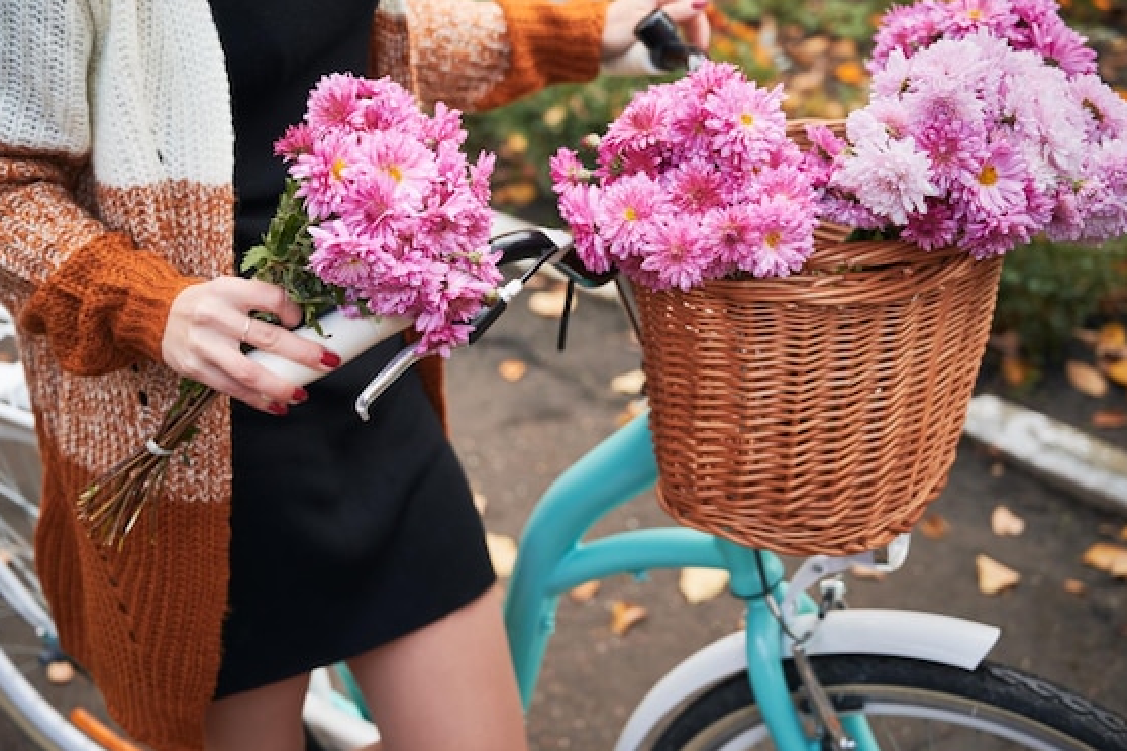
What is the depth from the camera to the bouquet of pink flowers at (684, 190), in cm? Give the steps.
Edge pixels: (550, 175), (812, 175)
Real size across the line of sight ≈ 26.3 cm
Size in the image = 812 - 550 = 262 px
Focal length ≈ 1290 px
Depth = focal length · real size / size in the image = 1290 · 26.3 / 262 = 129.5 cm
